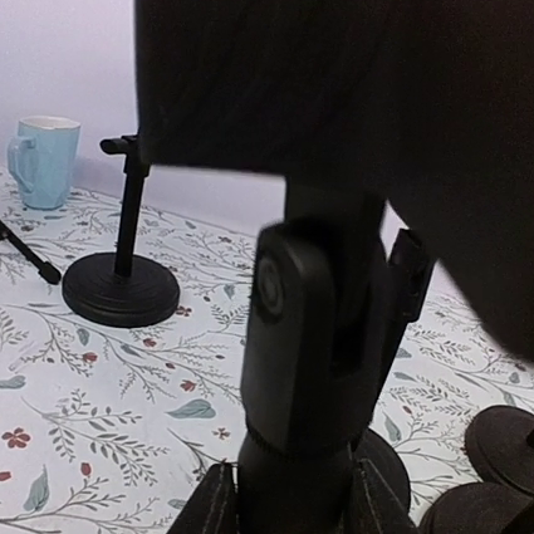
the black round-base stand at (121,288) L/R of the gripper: Left
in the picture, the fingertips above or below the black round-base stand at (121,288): Below
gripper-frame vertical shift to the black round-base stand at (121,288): Down: 3.4 inches
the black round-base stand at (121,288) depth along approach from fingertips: 9.9 inches
